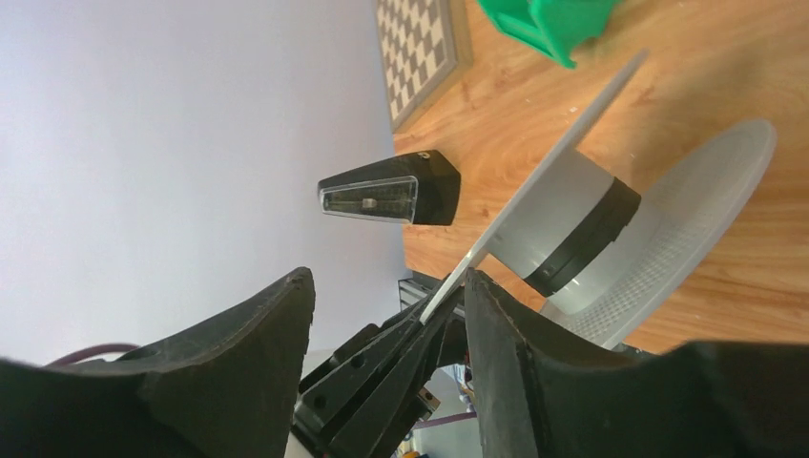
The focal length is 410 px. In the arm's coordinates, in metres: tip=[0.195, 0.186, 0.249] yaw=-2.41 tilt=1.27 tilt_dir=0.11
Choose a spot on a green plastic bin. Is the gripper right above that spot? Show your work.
Green plastic bin: pixel (551, 24)
Spot straight below the gripper: (660, 232)
Gap right in the picture ≈ -0.142 m
Gap up in the picture ≈ 0.117 m
Picture right, in the arm's axes = (cos(yaw), sin(yaw)) = (cos(-2.41), sin(-2.41)) = (-0.744, -0.668)
Picture up, in the arm's axes = (-sin(yaw), cos(yaw)) = (0.668, -0.744)
Move = gap right × picture right + gap up × picture up = -0.142 × (-0.744, -0.668) + 0.117 × (0.668, -0.744) = (0.184, 0.008) m
New position = tip + move = (0.195, 0.186) + (0.184, 0.008) = (0.379, 0.194) m
Distance to move = √(0.184² + 0.008²) = 0.184 m
Lined up (within 0.02 m)? 0.184 ≥ 0.02, so no
